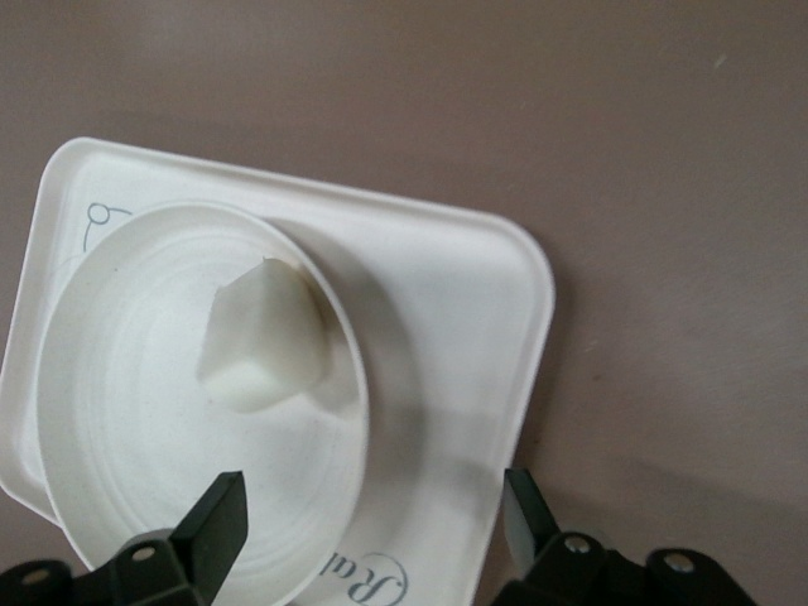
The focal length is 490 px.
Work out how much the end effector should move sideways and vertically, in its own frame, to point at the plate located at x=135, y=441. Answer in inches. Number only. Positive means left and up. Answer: (5.6, -1.2)
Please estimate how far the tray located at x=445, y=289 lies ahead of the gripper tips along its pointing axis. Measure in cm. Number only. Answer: 5.6
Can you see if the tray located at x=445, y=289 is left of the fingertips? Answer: no
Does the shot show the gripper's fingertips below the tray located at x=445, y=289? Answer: yes
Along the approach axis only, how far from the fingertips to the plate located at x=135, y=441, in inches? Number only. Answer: 4.3
